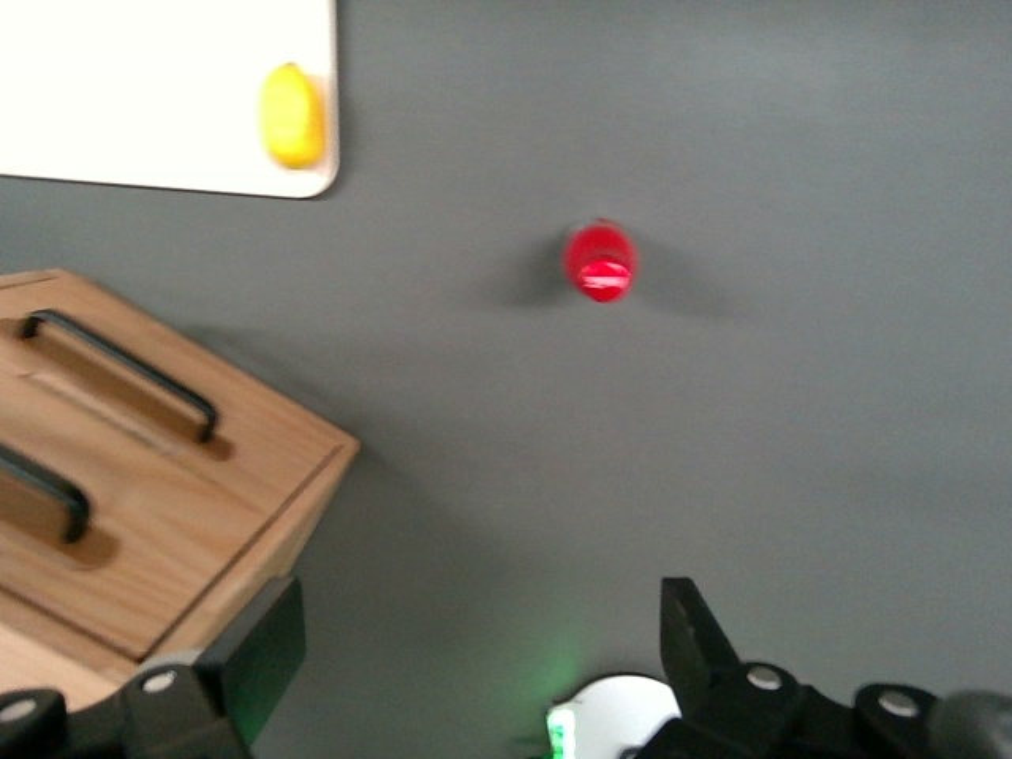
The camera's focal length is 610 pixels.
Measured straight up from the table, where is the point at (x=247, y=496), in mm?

164 mm

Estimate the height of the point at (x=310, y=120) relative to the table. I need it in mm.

41 mm

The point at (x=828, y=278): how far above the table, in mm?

0 mm

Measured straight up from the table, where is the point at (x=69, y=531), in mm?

282 mm

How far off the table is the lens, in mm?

566 mm

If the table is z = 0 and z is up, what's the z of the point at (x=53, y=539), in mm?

283 mm

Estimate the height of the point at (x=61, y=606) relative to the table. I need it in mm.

319 mm

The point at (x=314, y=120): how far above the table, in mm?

36 mm

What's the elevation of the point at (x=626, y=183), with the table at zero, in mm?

0 mm

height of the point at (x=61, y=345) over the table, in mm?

117 mm

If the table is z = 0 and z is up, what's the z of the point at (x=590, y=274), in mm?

187 mm

